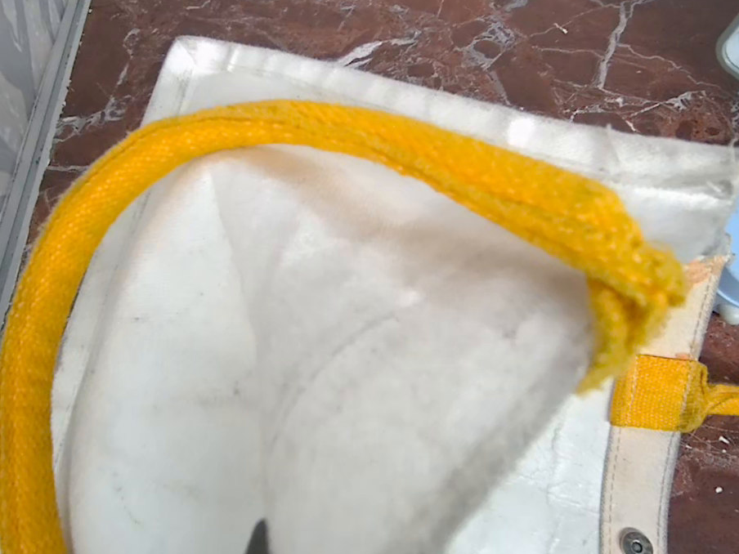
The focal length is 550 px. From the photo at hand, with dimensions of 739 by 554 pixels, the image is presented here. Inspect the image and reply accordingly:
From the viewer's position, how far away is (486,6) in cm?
44.5

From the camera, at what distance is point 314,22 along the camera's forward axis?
1.434ft

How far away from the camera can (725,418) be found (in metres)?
0.345

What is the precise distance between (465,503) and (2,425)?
4.52 inches

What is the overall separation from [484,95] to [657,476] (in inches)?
9.95

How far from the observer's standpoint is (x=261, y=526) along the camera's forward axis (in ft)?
0.271

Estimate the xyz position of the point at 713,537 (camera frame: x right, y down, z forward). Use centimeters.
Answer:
(17.7, 12.6, 32.5)

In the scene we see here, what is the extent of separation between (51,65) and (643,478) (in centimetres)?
55.1

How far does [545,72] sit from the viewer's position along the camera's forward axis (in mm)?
424

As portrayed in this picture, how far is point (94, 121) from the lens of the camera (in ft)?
1.317

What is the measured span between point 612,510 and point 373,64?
0.315m

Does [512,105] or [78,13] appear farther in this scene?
[78,13]

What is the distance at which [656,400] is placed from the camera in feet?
1.041

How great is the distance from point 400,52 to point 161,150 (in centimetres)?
33.6

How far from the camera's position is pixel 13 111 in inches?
17.14

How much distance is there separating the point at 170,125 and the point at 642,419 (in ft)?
0.954

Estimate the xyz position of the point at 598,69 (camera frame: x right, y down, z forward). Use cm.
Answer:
(16.7, -14.6, 42.5)

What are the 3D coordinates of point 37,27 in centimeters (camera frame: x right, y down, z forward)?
(-30.9, -21.7, 46.1)

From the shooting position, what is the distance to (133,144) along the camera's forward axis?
0.132m
